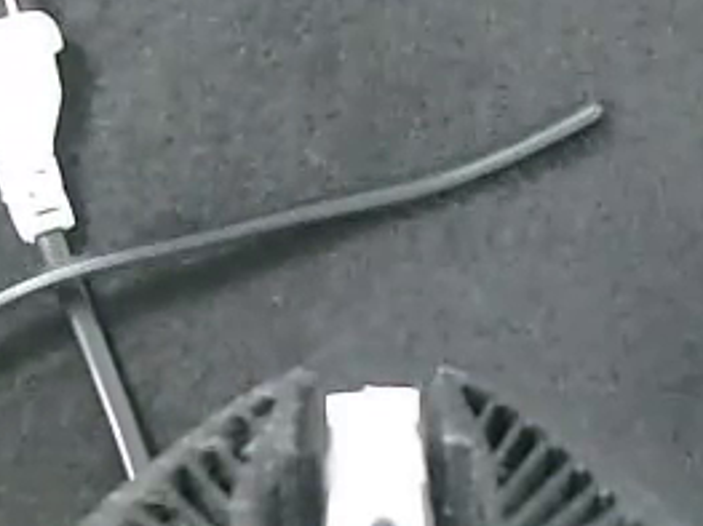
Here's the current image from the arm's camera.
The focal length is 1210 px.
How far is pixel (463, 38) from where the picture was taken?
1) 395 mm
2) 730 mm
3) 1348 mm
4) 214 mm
4

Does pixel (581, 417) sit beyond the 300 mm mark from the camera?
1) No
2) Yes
1

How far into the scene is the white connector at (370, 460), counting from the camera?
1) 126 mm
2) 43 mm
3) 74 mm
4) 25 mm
1

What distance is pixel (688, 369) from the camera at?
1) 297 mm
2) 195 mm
2

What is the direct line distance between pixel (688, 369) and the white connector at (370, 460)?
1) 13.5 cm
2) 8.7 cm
2

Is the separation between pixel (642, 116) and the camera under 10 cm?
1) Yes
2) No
2

